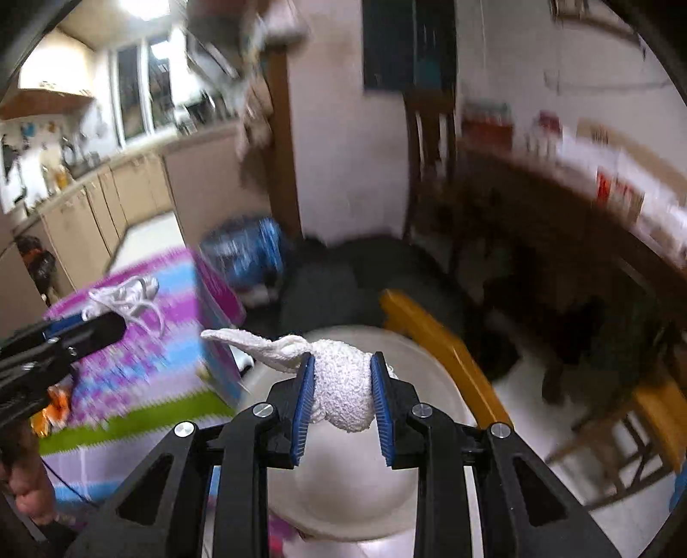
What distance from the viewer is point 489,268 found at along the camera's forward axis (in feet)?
4.260

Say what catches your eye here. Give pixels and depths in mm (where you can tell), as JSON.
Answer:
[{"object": "mask", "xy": [129, 296]}, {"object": "white round bin", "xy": [344, 481]}, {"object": "blue bag", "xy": [245, 249], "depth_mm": 965}, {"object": "yellow wooden chair", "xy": [430, 339]}, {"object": "wadded white paper towel", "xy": [344, 386], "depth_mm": 110}]

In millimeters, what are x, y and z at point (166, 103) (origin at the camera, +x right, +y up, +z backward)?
(-1984, 2135, -1874)

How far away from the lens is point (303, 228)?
1.221 metres

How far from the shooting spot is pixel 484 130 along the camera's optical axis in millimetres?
1084

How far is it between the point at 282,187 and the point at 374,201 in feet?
1.628

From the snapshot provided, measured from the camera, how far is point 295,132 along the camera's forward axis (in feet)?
3.021

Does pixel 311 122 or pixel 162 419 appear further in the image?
pixel 311 122

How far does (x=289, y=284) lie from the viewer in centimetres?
98.1

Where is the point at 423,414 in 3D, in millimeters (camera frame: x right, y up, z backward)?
(25, -37, -72)

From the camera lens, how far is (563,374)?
62.2 cm

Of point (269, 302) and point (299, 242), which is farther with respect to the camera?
point (299, 242)

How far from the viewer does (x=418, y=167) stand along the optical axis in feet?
4.191

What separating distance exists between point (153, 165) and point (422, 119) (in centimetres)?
242.3

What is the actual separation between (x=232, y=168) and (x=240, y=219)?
0.282 meters

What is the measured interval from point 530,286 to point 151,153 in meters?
3.039

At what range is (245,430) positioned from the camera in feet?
0.217

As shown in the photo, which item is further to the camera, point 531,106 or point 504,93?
point 504,93
